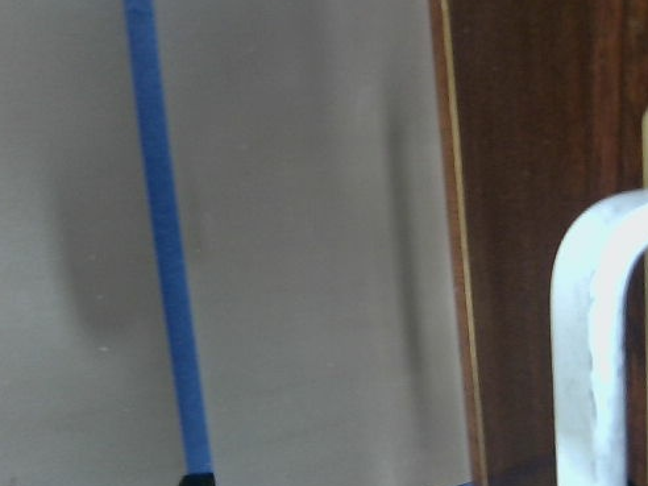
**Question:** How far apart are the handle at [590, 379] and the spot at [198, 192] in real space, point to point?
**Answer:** 16.0 cm

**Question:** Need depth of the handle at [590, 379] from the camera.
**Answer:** 12.0 cm

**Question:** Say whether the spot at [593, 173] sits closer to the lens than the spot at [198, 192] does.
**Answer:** yes

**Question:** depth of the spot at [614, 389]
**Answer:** 12.0 cm

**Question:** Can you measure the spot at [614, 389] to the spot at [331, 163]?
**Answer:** 15.5 cm

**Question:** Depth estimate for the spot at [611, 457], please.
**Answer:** 12.0 cm

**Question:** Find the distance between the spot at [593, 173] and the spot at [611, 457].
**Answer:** 9.7 cm

